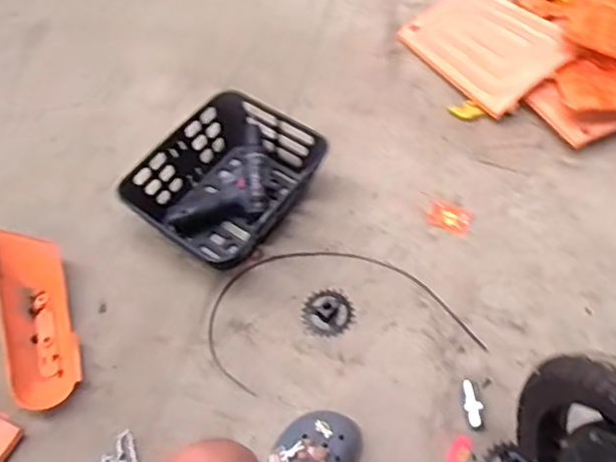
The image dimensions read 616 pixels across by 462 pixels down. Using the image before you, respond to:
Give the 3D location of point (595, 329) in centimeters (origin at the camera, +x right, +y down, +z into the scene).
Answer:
(48.0, 16.4, 101.4)

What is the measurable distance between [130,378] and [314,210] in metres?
0.441

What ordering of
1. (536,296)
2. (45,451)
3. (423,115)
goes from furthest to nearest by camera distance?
(423,115), (536,296), (45,451)

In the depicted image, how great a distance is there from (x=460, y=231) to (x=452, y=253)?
0.051 m

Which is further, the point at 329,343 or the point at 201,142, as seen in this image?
the point at 201,142

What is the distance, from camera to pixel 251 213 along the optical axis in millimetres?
1117

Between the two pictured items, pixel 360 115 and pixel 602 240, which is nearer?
pixel 602 240

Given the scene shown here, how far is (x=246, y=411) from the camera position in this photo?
951 mm

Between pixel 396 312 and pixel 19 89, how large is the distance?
3.286ft

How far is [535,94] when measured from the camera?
1.232 meters

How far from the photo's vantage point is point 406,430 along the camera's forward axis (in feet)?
3.077

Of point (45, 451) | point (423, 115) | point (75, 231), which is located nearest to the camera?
point (45, 451)

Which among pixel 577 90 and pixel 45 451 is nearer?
pixel 45 451

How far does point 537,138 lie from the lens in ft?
3.999

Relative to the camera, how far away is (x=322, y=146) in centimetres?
107.7

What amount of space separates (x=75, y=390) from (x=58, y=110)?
68.2 cm

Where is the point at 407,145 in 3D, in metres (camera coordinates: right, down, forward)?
(0.204, -0.174, 1.241)

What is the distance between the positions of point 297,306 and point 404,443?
28.1 centimetres

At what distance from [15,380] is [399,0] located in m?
1.176

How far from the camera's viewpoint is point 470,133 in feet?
4.087

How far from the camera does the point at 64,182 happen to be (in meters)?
1.222

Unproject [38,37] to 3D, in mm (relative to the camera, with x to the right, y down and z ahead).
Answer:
(-651, -467, 1453)

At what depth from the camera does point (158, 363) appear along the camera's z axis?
99.7 cm
